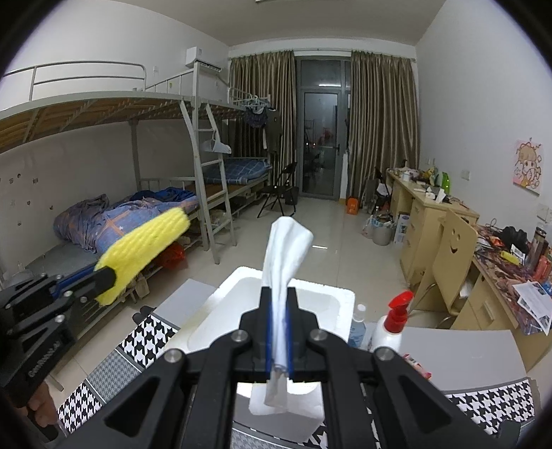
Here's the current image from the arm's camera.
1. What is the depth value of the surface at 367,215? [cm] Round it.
Approximately 315 cm
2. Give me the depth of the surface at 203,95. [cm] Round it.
Approximately 292 cm
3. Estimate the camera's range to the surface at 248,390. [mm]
Approximately 143 mm
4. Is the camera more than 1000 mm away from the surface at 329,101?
Yes
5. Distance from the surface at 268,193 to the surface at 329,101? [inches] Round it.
Approximately 77 in
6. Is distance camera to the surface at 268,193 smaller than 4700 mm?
Yes
